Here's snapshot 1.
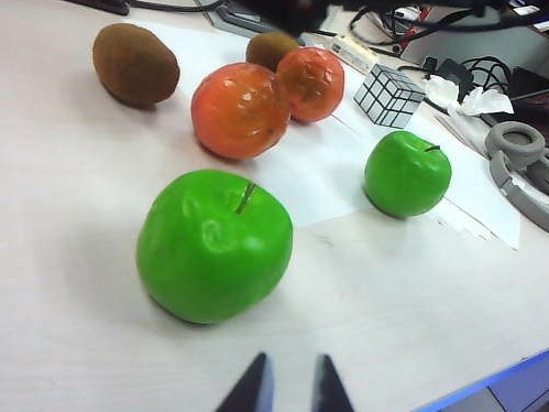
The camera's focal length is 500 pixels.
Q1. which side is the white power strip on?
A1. Right.

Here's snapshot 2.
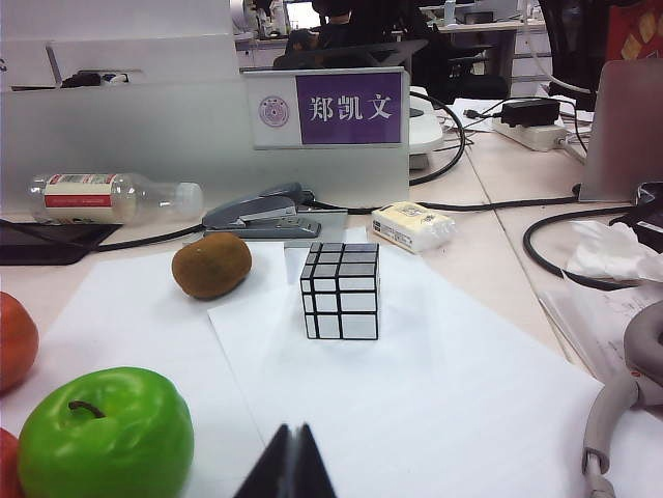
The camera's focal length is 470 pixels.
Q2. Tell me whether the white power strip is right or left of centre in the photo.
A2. Right.

